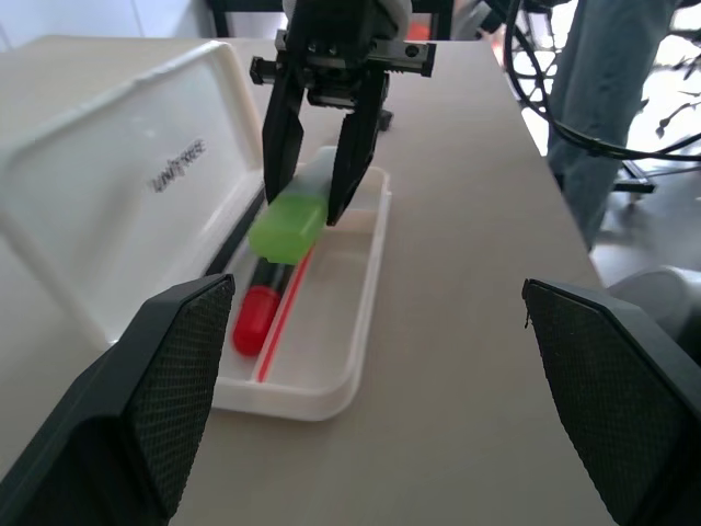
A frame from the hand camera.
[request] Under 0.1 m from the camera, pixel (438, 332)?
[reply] No
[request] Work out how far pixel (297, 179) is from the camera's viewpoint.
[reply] 0.230 m
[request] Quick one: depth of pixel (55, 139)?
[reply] 0.146 m
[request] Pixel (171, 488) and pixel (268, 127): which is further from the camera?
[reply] Pixel (268, 127)
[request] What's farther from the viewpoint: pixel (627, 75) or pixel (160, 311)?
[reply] Pixel (627, 75)
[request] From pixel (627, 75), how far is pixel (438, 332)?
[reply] 1.192 m
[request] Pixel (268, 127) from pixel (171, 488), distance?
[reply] 0.185 m
